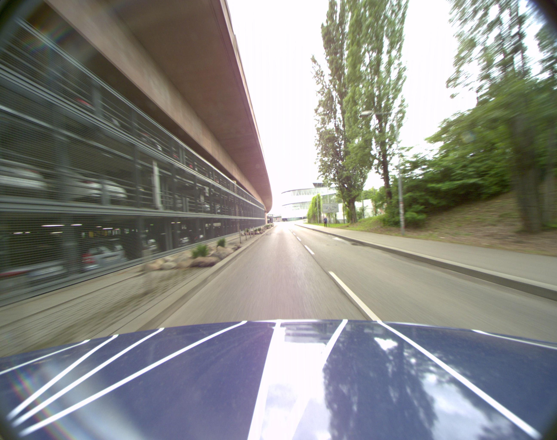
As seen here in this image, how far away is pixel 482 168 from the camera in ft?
40.3

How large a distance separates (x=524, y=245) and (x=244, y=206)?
24.3 m

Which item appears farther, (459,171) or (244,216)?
(244,216)

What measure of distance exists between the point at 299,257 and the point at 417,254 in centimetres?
461

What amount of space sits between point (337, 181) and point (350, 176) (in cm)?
188

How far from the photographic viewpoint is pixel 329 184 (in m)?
30.0

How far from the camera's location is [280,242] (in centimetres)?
1497

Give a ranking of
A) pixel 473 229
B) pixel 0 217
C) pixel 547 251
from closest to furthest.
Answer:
pixel 0 217
pixel 547 251
pixel 473 229

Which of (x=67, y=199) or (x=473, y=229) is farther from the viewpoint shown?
(x=473, y=229)

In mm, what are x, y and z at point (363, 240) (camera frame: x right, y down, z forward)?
(5464, 1195, 12720)

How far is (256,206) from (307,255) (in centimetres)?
2978

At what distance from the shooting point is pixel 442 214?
561 inches

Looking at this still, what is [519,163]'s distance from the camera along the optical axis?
7.81 metres

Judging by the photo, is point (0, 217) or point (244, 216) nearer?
point (0, 217)

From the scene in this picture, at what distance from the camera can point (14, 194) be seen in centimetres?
406

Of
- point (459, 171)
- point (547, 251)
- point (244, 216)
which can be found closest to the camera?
point (547, 251)

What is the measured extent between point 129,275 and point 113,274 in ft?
1.93

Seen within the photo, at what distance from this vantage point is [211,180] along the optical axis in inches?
586

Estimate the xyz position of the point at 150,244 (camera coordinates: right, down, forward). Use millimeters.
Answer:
(-5059, 869, 7639)

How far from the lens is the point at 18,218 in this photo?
3901 millimetres

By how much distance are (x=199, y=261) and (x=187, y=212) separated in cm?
496

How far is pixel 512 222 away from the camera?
920 centimetres

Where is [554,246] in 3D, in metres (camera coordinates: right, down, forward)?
(9.41, 0.84, 6.69)
